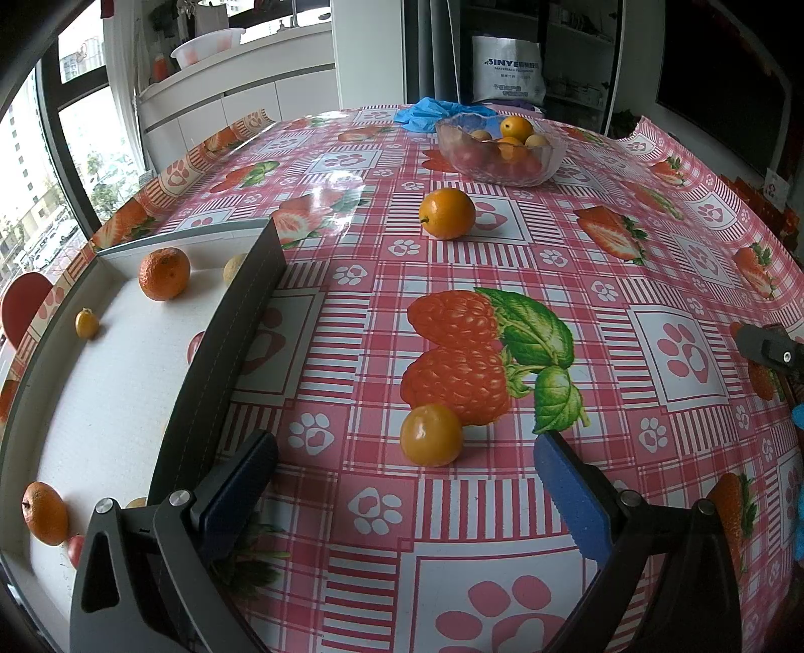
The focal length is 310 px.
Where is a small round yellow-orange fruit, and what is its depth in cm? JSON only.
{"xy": [431, 436], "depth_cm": 9.8}
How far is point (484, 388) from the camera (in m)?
0.128
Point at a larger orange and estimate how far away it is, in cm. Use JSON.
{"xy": [447, 209], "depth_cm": 17.0}
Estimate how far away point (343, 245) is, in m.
0.190
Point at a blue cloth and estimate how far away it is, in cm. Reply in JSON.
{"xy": [420, 118], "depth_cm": 34.5}
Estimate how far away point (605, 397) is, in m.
0.121
